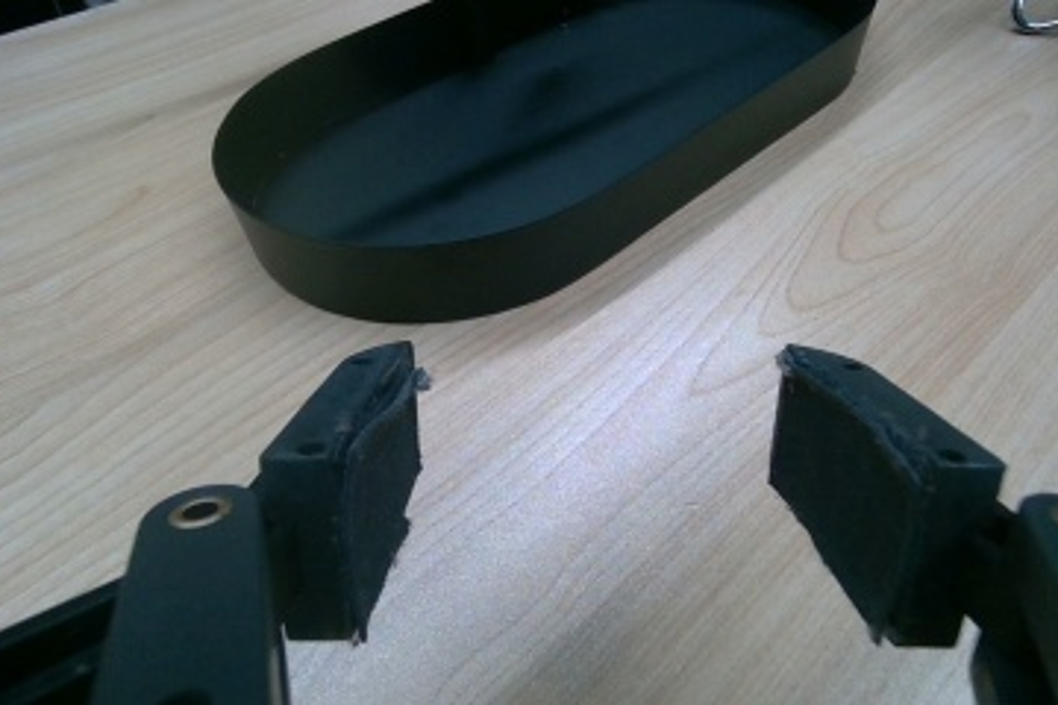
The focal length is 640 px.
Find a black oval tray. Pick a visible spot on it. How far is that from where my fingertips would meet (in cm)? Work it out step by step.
Where the fingertips would meet: at (589, 395), depth ≈ 11.4 cm
Black oval tray: at (471, 145), depth ≈ 26.0 cm
Forward = object depth - fingertip depth = 26.0 - 11.4 = 14.6 cm
Right of the fingertips ≈ -3.6 cm
Down from the fingertips ≈ -9.2 cm
Total distance = √(forward² + right² + down²) = √(14.6² + (-3.6)² + (-9.2)²) = 17.6 cm
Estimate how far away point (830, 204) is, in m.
0.223
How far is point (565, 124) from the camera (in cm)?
26.6
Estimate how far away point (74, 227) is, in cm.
24.5
